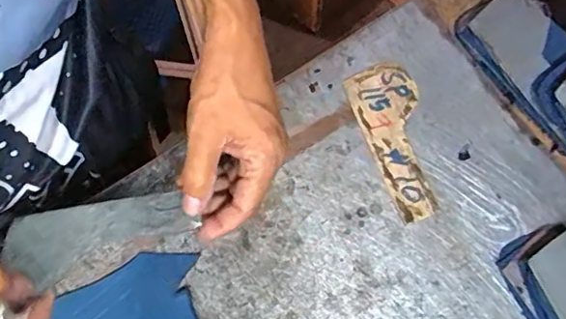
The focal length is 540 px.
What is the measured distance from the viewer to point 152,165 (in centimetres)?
42.3

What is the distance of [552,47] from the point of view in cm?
46.8

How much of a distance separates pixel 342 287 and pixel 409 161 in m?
0.11

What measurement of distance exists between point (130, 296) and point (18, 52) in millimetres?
196

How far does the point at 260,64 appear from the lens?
34.1 cm

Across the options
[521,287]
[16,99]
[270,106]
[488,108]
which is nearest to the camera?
[16,99]

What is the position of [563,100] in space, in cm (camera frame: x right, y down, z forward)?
(21.5, -4.6, 44.4)

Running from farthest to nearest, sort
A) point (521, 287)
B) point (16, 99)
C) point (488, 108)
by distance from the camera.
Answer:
point (488, 108) → point (521, 287) → point (16, 99)

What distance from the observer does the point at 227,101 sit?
329mm

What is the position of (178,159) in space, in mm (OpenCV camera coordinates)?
(-84, 0, 424)

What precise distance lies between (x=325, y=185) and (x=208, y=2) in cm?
17.2

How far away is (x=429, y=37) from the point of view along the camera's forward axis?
1.573ft

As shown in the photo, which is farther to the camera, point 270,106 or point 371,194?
point 371,194

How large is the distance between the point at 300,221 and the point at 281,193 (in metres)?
0.03

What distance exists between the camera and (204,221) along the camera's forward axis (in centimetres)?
35.7

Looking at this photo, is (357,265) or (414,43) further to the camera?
(414,43)

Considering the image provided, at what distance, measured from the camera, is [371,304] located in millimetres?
411

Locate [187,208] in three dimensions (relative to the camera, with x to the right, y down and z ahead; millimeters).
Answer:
(-64, 33, 357)

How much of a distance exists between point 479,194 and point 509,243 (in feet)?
0.14

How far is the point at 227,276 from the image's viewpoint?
0.41 meters

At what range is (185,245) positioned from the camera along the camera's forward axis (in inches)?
16.08

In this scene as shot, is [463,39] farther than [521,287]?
Yes

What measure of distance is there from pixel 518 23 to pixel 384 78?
0.12m
